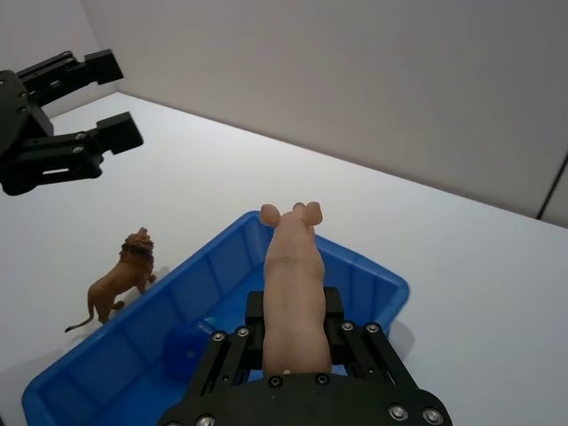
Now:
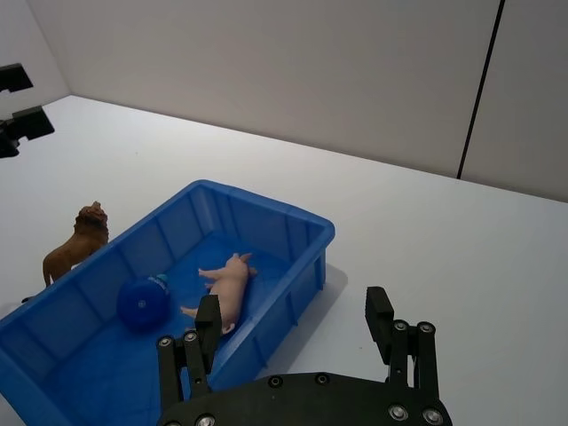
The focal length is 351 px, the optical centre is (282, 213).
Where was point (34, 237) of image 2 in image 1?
[80, 251]
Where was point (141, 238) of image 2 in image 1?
[191, 276]
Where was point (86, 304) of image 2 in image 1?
[131, 347]
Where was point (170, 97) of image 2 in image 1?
[220, 103]
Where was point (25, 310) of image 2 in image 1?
[73, 358]
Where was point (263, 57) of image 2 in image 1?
[324, 69]
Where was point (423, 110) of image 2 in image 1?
[508, 142]
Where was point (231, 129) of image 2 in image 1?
[281, 141]
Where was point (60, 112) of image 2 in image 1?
[110, 112]
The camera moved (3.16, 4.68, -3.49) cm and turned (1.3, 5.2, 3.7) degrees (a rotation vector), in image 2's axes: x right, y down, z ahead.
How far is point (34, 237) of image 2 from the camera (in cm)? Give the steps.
Same point in image 1: (80, 251)
Lens distortion: small
Corrected for the turn = (80, 251) rotated by (-1.3, -5.2, -3.7) degrees = (38, 276)
Shift in y = 276 - 237 = 39 px
Pixels from centre = 276 - 213 = 63 px
Depth = (focal length * move down - pixels from centre * move ahead) / shift = (351 * 4.68 - 63 * (-3.49)) / 39 = (1642.68 - (-219.87)) / 39 = 1862.55 / 39 = 47.8 cm
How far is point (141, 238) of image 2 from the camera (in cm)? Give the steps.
Same point in image 1: (191, 276)
Lens distortion: small
Corrected for the turn = (191, 276) rotated by (-1.3, -5.2, -3.7) degrees = (160, 293)
Shift in y = 293 - 238 = 55 px
Pixels from centre = 293 - 213 = 80 px
Depth = (focal length * move down - pixels from centre * move ahead) / shift = (351 * 4.68 - 80 * (-3.49)) / 55 = (1642.68 - (-279.2)) / 55 = 1921.88 / 55 = 34.9 cm
